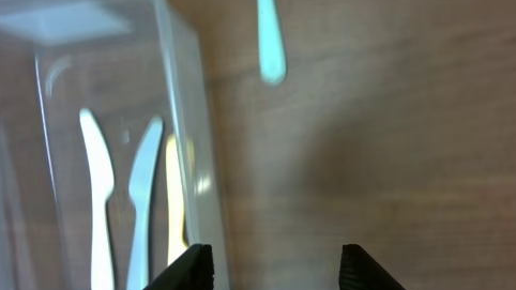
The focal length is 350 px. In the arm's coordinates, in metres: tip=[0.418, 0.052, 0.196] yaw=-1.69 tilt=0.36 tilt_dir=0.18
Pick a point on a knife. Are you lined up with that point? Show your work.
Knife: at (140, 181)
Spot straight below the gripper: (297, 159)
Offset right in the image ≈ -0.137 m
Offset up in the image ≈ -0.021 m
Image right, in the arm's axes = (cos(yaw), sin(yaw)) = (cos(-1.69), sin(-1.69)) = (-0.119, -0.993)
Image up, in the arm's axes = (-sin(yaw), cos(yaw)) = (0.993, -0.119)
Move = offset right * image right + offset up * image up = -0.137 * (-0.119, -0.993) + (-0.021) * (0.993, -0.119) = (-0.005, 0.139) m
Target = tip + move = (0.418, 0.052) + (-0.005, 0.139) = (0.413, 0.191) m
Length of the move = sqrt((-0.005)^2 + 0.139^2) = 0.139 m
Lined up (within 0.02 m)? 0.139 >= 0.02, so no
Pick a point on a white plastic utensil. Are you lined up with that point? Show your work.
White plastic utensil: at (95, 147)
Spot straight below the gripper: (297, 159)
Offset right in the image ≈ -0.182 m
Offset up in the image ≈ 0.007 m
Image right, in the arm's axes = (cos(yaw), sin(yaw)) = (cos(-1.69), sin(-1.69)) = (-0.119, -0.993)
Image up, in the arm's axes = (-sin(yaw), cos(yaw)) = (0.993, -0.119)
Move = offset right * image right + offset up * image up = -0.182 * (-0.119, -0.993) + 0.007 * (0.993, -0.119) = (0.029, 0.180) m
Target = tip + move = (0.418, 0.052) + (0.029, 0.180) = (0.447, 0.232) m
Length of the move = sqrt(0.029^2 + 0.180^2) = 0.182 m
Lined up (within 0.02 m)? 0.182 >= 0.02, so no
